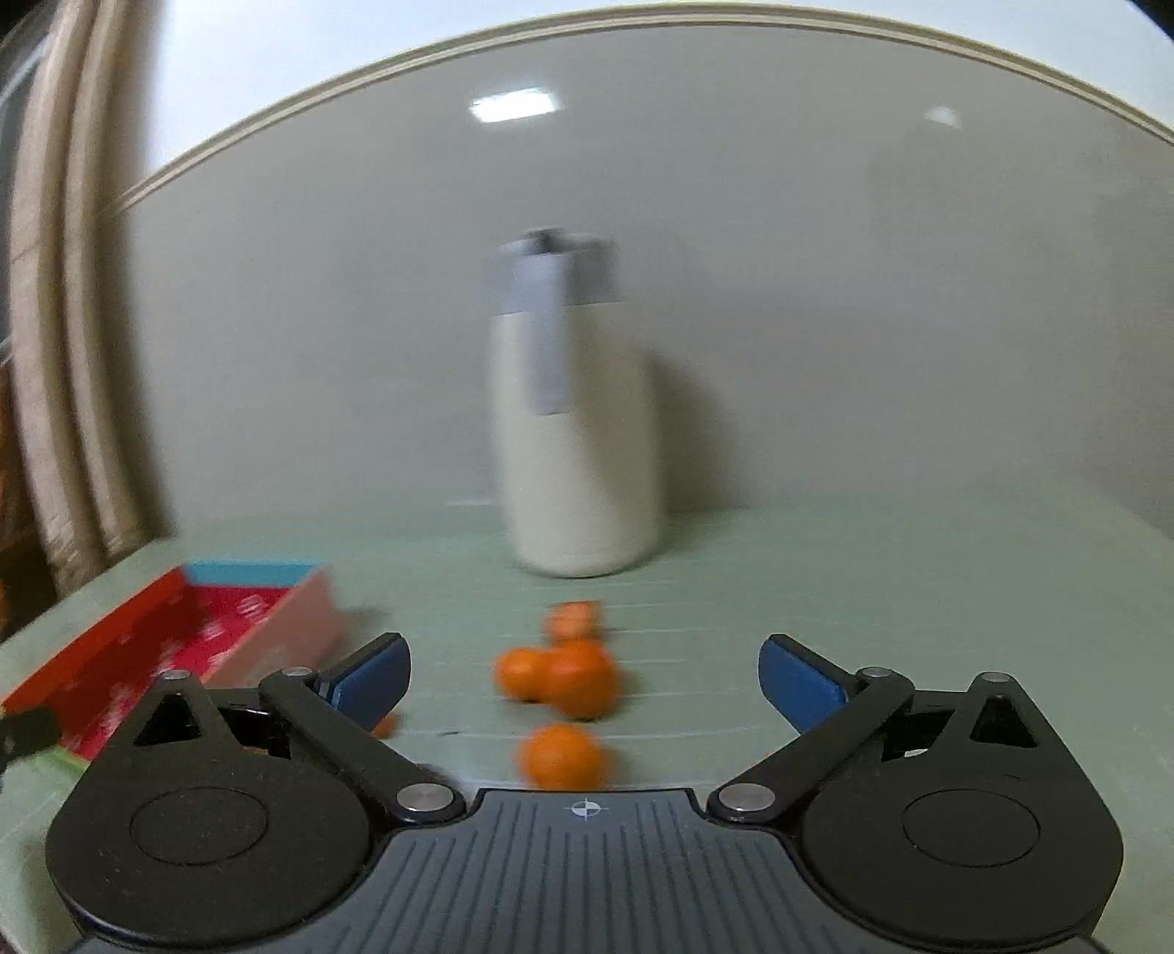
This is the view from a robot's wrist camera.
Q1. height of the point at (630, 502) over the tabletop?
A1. About 2.3 inches.

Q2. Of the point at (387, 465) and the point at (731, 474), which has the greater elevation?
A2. The point at (387, 465).

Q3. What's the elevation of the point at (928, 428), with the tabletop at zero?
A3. About 2.8 inches.

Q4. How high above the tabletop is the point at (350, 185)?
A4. About 15.7 inches.

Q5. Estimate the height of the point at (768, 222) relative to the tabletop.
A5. About 11.2 inches.

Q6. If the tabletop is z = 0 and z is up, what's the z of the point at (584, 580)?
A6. About 0.0 inches.

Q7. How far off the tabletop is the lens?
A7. About 7.8 inches.

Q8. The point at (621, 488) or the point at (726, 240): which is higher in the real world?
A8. The point at (726, 240).

